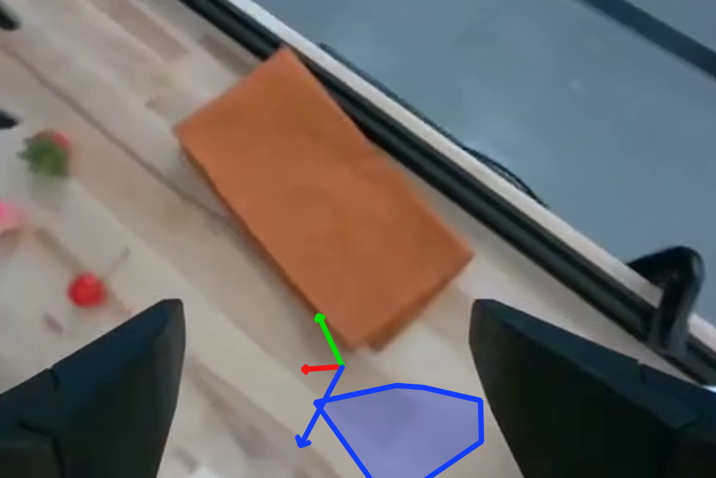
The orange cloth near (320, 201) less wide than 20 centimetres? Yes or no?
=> yes
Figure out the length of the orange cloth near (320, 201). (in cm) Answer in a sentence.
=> Based on the photo, the length of the orange cloth near (320, 201) is estimated at 23.1 centimetres.
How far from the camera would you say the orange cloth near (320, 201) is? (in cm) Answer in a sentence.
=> The estimated depth of the orange cloth near (320, 201) from the camera is 41.4 centimetres.
